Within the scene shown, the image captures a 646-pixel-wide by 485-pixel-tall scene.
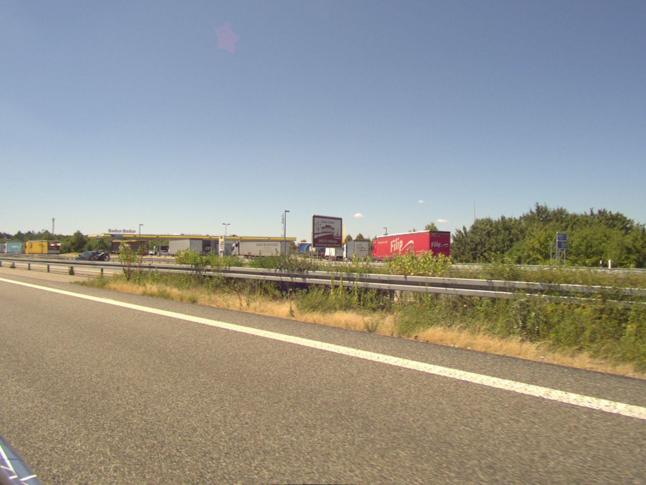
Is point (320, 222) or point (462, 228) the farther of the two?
point (462, 228)

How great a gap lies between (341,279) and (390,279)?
52.4 inches

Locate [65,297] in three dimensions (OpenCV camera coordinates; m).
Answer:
(-7.53, 1.57, 11.62)

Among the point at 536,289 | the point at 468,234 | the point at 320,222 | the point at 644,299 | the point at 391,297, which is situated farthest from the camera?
the point at 468,234

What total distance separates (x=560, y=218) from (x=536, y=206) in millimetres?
2836

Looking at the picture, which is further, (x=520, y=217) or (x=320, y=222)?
(x=520, y=217)

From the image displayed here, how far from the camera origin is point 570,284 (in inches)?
251

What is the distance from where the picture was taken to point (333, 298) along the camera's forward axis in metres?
8.91

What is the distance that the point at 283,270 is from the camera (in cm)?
1060

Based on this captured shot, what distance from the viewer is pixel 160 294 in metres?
11.4

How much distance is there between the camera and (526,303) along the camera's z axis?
5.99 metres

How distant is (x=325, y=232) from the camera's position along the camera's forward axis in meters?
36.4

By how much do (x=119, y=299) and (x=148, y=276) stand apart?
13.8ft

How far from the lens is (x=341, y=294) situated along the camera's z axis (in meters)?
9.10

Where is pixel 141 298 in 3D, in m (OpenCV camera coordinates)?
(-5.15, 1.55, 11.32)

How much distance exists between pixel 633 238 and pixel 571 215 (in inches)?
380

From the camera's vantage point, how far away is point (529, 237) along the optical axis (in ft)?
139

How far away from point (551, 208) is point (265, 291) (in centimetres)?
4820

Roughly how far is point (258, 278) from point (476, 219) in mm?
45354

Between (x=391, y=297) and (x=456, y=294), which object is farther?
(x=391, y=297)

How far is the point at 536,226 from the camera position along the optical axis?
1878 inches

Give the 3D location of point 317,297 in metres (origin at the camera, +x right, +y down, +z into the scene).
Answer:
(-0.14, 1.40, 10.49)

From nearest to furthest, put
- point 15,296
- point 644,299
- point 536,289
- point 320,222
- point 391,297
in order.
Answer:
point 644,299
point 536,289
point 391,297
point 15,296
point 320,222
